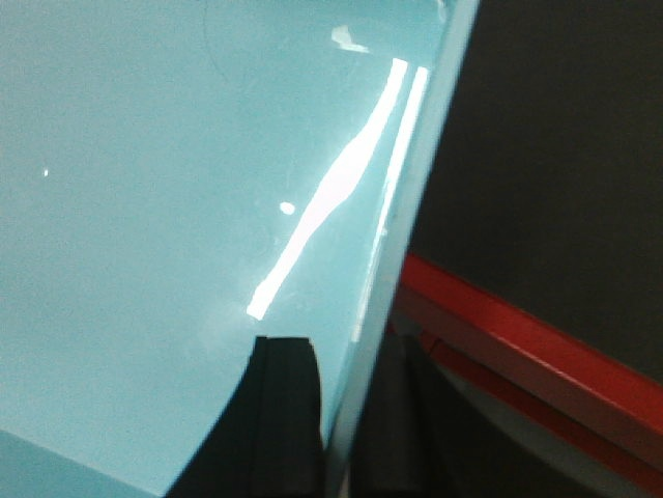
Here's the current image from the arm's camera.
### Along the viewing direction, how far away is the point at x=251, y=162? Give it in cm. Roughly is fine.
The depth is 19 centimetres.

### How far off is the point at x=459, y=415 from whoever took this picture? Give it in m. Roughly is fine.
0.08 metres, roughly.

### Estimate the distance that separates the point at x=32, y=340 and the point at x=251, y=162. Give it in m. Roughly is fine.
Best guess: 0.12 metres.

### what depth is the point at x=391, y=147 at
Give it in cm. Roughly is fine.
It's 18 centimetres away.

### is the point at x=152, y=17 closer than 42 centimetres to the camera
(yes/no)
yes

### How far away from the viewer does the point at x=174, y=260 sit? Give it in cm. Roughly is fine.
Around 20 centimetres.

